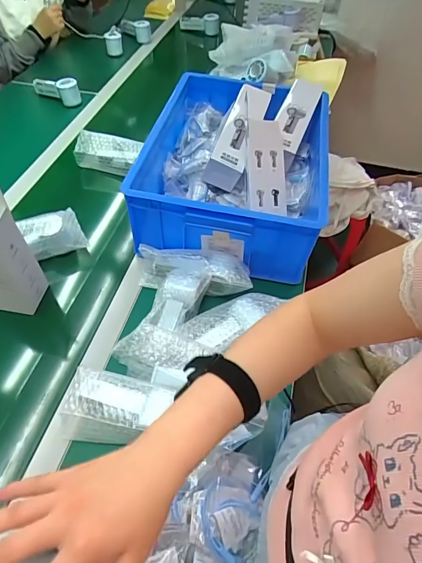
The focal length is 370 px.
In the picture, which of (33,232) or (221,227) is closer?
(221,227)

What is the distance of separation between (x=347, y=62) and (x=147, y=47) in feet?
2.244

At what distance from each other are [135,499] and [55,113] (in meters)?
1.164

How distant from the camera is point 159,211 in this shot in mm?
639

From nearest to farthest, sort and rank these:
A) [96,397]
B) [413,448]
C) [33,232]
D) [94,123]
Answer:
[413,448] → [96,397] → [33,232] → [94,123]

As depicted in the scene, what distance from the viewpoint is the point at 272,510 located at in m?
0.394

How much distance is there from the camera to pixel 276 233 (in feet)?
2.042

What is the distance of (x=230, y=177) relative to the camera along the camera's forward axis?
30.25 inches

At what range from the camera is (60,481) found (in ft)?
0.921

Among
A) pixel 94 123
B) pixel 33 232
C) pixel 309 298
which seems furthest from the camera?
pixel 94 123

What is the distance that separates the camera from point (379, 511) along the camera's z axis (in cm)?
22.1

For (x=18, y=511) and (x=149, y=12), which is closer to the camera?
(x=18, y=511)

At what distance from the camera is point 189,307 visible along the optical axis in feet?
2.042

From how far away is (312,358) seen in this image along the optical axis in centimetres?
36.1

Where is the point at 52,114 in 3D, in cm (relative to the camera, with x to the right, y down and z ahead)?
(-48.2, -50.6, 113.1)

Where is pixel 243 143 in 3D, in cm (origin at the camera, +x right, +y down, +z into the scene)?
(6.6, -27.9, 75.5)

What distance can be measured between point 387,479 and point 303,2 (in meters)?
1.481

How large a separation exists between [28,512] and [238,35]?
43.25 inches

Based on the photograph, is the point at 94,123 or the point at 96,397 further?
the point at 94,123

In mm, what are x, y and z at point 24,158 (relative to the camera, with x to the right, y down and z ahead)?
(-636, -418, 1267)

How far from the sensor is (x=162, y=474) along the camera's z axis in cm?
27.4

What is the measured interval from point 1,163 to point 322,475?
4.545 feet

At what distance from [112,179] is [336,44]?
3.302ft
